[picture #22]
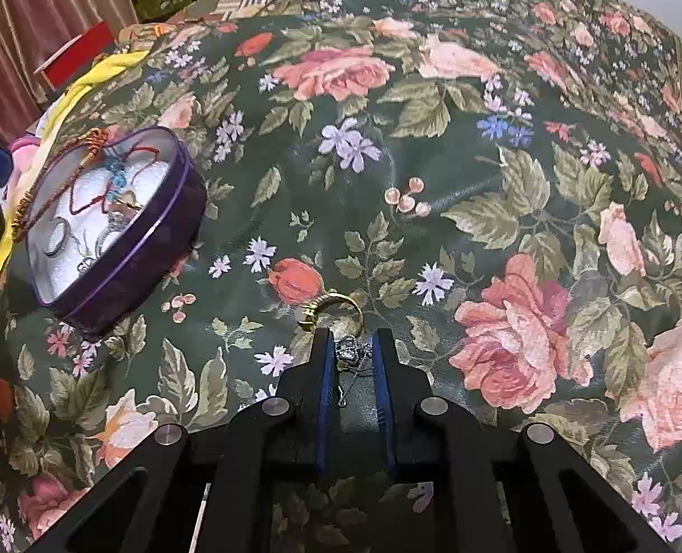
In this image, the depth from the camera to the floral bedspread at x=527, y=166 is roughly 124 mm.
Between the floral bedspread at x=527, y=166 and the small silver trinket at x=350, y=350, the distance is 104 mm.
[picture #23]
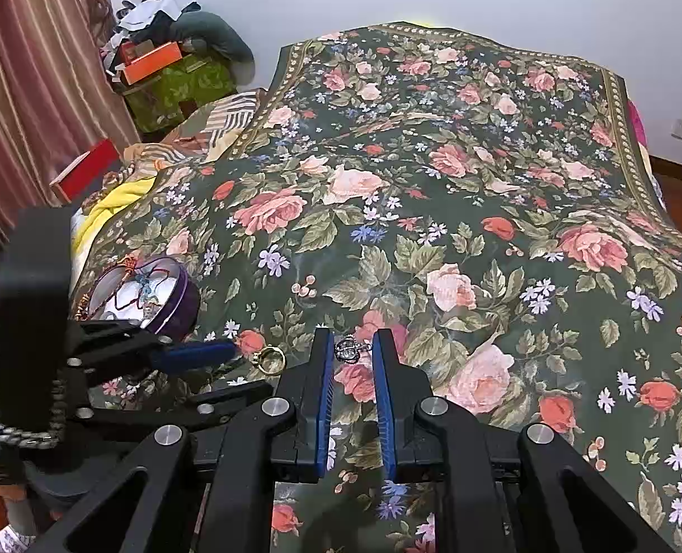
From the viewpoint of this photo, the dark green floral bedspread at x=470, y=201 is 266 mm away.
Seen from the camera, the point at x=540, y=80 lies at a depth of 504 mm.
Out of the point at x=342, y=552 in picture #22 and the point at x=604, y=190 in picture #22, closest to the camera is the point at x=342, y=552 in picture #22.
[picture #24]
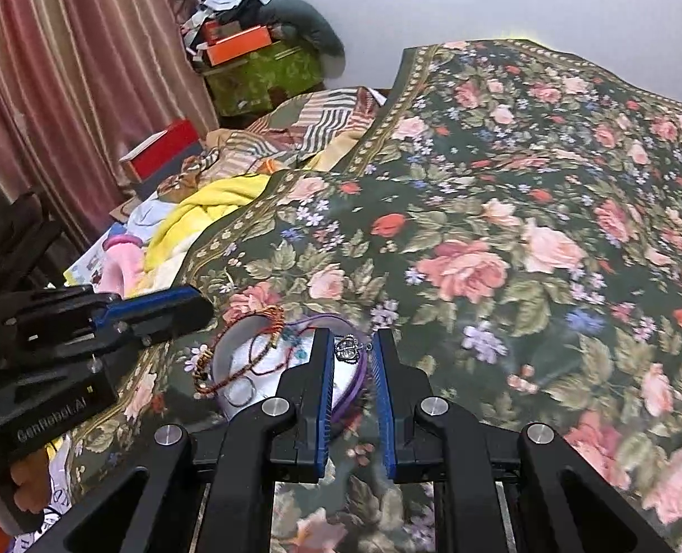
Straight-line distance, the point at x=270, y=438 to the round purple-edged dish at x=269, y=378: 144 mm.
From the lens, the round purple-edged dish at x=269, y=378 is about 212 mm away.
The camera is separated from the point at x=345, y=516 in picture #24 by 163 mm.
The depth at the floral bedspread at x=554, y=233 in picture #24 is 239 mm.
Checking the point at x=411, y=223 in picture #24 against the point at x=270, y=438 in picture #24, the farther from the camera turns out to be the point at x=411, y=223 in picture #24.
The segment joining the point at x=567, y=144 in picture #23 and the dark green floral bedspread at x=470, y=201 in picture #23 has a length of 369 mm.
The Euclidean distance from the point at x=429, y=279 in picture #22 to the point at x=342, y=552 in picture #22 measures 108 mm.
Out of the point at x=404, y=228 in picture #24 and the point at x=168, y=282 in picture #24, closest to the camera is the point at x=404, y=228 in picture #24.
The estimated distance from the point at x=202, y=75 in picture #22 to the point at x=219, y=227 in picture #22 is 137 mm.
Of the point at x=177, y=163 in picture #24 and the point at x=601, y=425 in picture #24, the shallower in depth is the point at x=601, y=425 in picture #24.
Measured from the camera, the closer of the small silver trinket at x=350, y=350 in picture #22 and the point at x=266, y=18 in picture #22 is the small silver trinket at x=350, y=350 in picture #22.
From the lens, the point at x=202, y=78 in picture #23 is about 1409 mm away.
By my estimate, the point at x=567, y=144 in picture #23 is 458 mm from the camera.
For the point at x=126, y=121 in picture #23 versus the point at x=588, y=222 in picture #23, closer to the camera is the point at x=588, y=222 in picture #23.
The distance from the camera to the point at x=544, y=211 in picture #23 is 268 mm.
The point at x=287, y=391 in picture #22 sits 90 mm from the camera.
